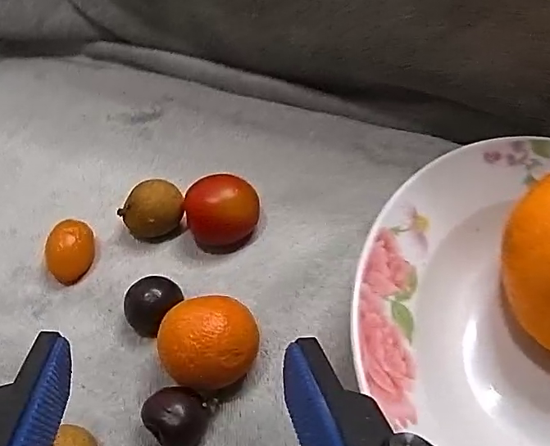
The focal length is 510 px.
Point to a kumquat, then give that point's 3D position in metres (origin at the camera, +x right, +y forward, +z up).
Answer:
(70, 250), at (-0.091, 0.213, -0.013)

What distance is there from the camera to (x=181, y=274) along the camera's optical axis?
21.8 centimetres

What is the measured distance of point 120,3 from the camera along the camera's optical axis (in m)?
0.301

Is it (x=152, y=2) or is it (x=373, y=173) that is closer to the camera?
(x=373, y=173)

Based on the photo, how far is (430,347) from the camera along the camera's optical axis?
0.573 feet

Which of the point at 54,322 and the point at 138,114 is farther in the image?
the point at 138,114

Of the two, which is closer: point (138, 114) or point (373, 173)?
point (373, 173)

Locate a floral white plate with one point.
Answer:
(455, 381)

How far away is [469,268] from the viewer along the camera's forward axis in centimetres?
19.8

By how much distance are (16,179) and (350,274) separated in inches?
7.74

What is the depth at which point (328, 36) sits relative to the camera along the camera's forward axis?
0.800 ft

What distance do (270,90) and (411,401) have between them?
0.660ft

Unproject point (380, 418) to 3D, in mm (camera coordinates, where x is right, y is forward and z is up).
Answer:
(22, 92, -37)

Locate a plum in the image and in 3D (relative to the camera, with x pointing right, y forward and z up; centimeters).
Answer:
(175, 421), at (-3.2, 16.1, -6.8)

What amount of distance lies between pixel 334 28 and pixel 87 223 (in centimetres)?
15.9

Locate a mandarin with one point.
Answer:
(208,341)

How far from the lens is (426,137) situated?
0.259 metres

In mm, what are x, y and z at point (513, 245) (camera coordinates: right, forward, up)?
(86, 166, -8)

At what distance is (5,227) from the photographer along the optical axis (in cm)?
24.4

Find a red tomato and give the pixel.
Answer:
(221,210)

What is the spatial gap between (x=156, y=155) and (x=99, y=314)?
0.099m

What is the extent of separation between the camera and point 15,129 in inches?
11.79
